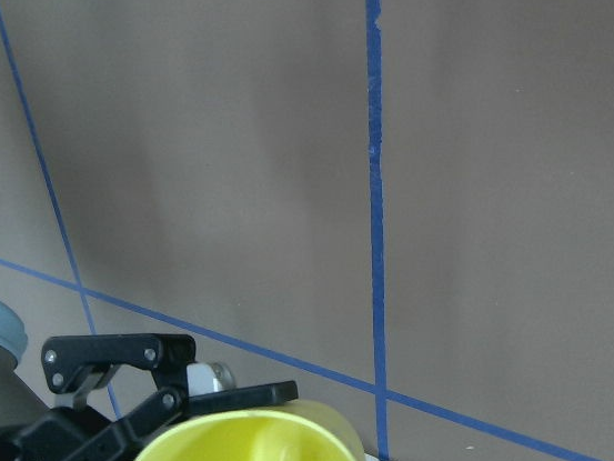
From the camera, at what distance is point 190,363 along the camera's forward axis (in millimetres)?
232

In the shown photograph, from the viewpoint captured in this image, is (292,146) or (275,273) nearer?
(292,146)

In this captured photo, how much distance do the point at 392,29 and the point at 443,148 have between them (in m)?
0.078

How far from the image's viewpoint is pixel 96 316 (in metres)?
0.623

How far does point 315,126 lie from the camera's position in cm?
35.6

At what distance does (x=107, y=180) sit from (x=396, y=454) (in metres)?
0.370

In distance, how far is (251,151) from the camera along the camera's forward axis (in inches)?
15.54

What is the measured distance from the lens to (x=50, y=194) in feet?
1.846

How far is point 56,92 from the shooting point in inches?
19.10

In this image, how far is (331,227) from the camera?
1.266ft

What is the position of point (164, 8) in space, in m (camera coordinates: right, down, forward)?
(-0.106, -0.166, 0.380)

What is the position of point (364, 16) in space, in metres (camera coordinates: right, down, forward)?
(0.035, -0.129, 0.306)

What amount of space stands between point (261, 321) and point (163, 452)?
0.899 feet

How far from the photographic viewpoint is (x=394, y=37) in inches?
11.93

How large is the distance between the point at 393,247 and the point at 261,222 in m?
0.115

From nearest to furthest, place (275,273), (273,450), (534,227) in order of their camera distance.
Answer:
(273,450) < (534,227) < (275,273)

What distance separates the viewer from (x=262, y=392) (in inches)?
8.07

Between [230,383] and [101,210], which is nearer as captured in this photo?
[230,383]

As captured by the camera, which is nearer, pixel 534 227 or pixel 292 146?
pixel 534 227

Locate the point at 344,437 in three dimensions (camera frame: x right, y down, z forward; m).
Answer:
(0.014, 0.076, 0.192)

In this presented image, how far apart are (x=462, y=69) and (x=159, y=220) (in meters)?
0.311

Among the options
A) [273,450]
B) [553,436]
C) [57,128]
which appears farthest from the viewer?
[57,128]

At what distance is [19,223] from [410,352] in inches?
19.49
